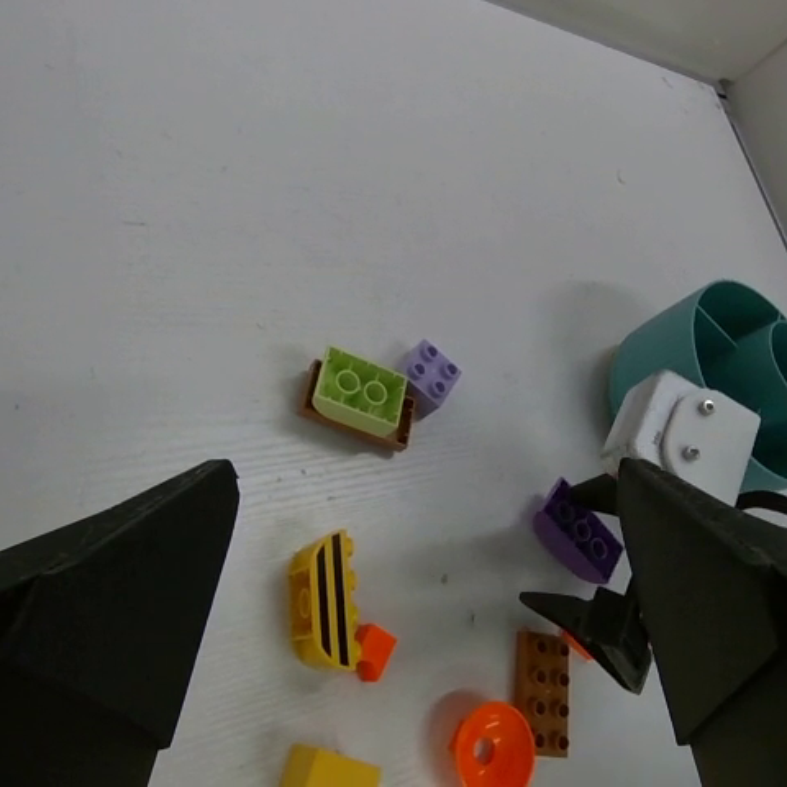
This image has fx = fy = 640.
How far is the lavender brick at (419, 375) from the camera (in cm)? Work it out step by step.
Physical size: about 3.2 cm
Edge pixels: (403, 361), (445, 398)
Apparent size = sqrt((445 - 403)^2 + (398 - 361)^2) = 56 px
Depth = focal length * physical size / apparent size = 640 * 3.2 / 56 = 36.6 cm
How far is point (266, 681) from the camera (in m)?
0.29
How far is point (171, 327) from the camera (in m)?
0.33
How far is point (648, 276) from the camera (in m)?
0.57
